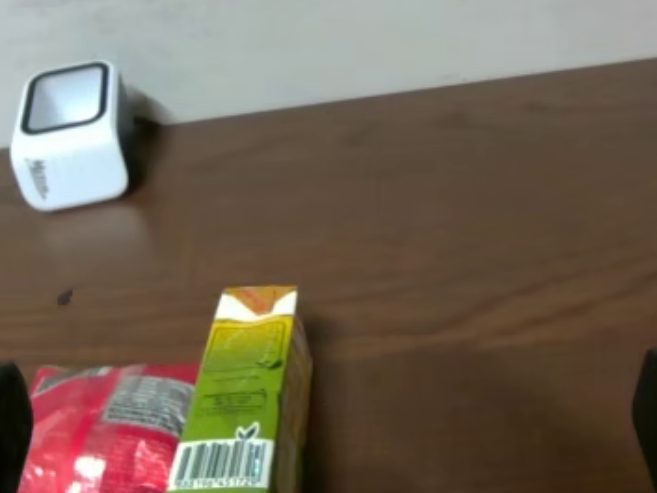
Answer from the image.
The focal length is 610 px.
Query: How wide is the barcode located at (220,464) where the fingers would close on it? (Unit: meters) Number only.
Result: 0.016
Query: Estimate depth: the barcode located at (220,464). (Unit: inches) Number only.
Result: 8.5
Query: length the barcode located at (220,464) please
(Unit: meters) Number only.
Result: 0.034
